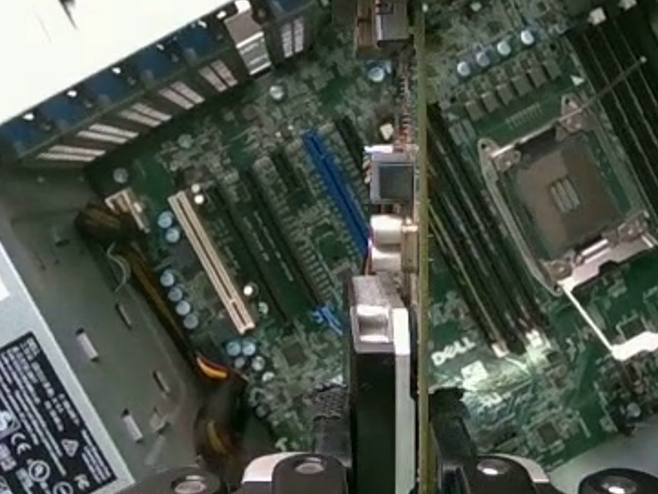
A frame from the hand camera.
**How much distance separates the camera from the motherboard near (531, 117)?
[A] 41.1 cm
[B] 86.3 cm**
A

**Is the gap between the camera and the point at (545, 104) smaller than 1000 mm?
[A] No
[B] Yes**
B

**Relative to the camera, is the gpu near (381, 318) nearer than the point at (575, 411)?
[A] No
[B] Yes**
B

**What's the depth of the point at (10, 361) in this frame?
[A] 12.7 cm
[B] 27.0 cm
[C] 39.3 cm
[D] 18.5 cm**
B

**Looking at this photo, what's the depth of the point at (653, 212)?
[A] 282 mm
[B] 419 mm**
B

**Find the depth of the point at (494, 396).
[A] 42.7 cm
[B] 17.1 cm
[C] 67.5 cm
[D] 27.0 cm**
A

